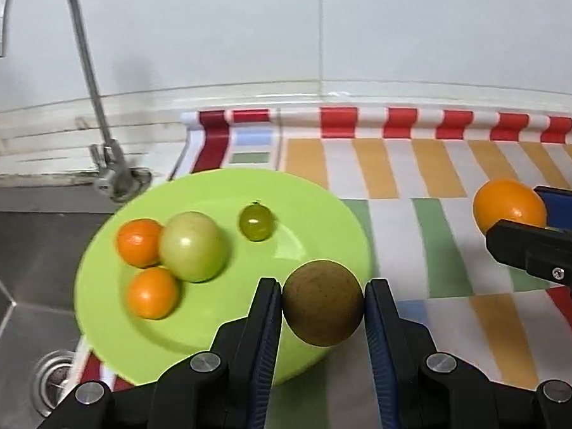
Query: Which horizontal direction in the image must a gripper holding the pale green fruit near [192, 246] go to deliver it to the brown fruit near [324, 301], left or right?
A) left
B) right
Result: B
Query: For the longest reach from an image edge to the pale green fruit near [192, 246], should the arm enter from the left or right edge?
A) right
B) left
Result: A
